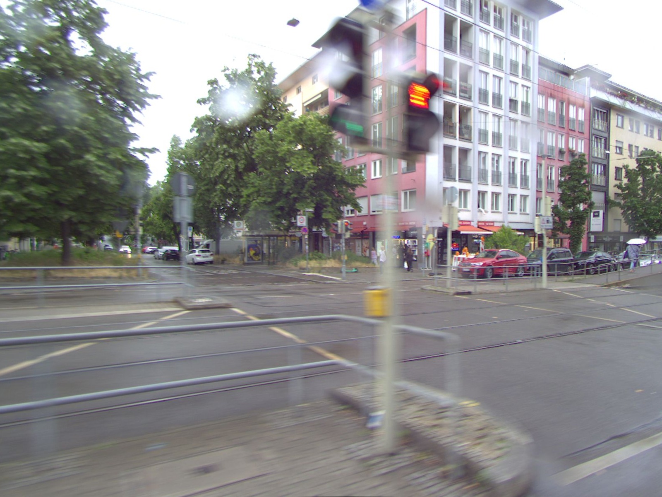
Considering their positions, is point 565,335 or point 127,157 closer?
point 565,335

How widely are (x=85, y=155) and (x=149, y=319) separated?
11613 millimetres

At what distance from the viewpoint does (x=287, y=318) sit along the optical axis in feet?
27.3

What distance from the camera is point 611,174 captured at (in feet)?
140

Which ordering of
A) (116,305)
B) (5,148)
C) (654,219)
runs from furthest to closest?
(654,219) → (5,148) → (116,305)

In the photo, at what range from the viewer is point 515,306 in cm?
1040

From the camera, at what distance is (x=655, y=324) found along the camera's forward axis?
8.05 meters

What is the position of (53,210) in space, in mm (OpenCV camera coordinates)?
(-11354, -1502, 17298)

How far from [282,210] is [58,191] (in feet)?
42.2

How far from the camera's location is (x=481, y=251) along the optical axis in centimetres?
2599

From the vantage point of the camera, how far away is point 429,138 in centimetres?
293

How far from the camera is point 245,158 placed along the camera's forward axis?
119 feet

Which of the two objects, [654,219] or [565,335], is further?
[654,219]

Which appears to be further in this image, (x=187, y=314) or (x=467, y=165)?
(x=467, y=165)

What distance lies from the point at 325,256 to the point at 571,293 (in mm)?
16510

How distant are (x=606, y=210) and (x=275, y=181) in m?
35.9

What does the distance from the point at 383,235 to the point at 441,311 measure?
7.33 metres

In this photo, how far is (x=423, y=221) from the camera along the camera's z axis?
23.9 m

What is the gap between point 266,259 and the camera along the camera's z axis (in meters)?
34.1

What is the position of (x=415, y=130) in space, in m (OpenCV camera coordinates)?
(0.63, -0.84, 3.00)

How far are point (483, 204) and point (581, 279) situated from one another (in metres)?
13.7

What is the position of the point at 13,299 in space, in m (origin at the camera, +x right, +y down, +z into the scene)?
(-8.05, 1.25, 10.73)

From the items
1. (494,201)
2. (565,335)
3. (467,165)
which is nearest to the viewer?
(565,335)
